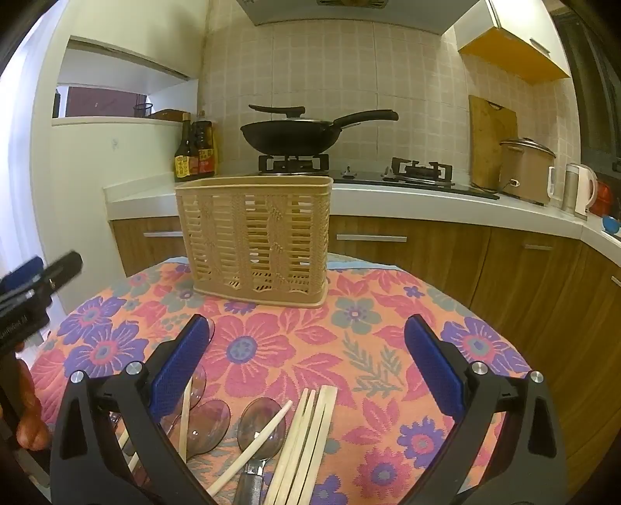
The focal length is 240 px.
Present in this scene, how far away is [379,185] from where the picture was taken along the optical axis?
48.3cm

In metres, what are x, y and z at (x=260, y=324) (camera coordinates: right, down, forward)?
(-0.054, 0.080, 0.256)

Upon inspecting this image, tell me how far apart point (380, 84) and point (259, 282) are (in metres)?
1.004

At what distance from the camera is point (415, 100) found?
2.692 feet

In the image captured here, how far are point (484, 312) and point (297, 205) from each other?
2.047 feet

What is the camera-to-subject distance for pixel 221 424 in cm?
14.0

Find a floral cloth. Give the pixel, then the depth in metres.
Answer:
[349,333], 0.243 metres

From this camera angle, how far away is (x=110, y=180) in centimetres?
49.0

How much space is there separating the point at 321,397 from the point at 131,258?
2.174 ft

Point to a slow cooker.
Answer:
(528, 171)

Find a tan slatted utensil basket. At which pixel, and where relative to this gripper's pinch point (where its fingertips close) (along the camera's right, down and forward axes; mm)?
(255,241), offset (-60, -49, 130)

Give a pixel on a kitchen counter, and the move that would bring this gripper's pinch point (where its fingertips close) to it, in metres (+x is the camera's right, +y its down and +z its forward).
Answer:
(427,198), offset (0.229, -0.143, 0.288)

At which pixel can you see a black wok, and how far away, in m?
[291,136], 0.591 m

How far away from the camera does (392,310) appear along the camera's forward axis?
0.904 ft

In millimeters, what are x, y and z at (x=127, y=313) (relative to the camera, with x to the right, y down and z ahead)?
(-246, 82, 248)

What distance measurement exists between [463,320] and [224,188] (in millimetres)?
323

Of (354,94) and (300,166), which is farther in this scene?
(354,94)

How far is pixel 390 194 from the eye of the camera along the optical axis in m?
0.424

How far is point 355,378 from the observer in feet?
0.620

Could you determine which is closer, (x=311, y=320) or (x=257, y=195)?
(x=257, y=195)

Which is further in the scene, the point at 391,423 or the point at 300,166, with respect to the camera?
the point at 300,166

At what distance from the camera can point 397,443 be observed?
126 mm
